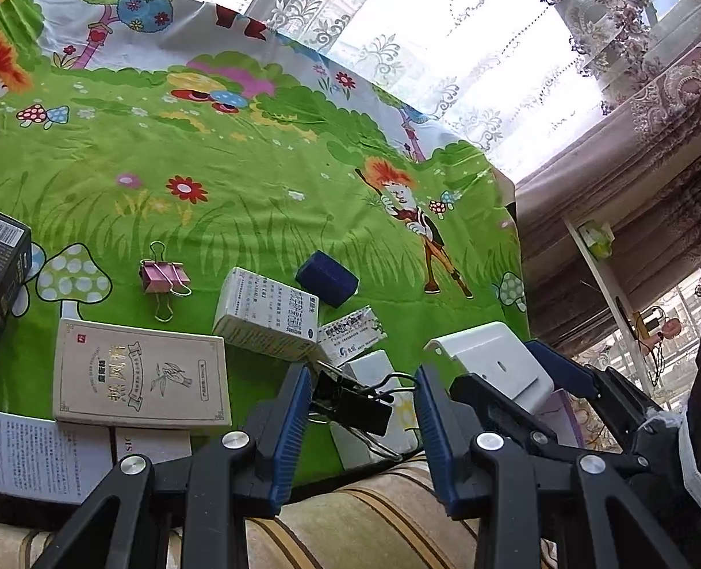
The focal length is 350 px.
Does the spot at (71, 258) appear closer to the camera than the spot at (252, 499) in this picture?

no

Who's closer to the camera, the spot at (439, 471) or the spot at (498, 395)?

the spot at (439, 471)

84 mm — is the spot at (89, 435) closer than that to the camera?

no

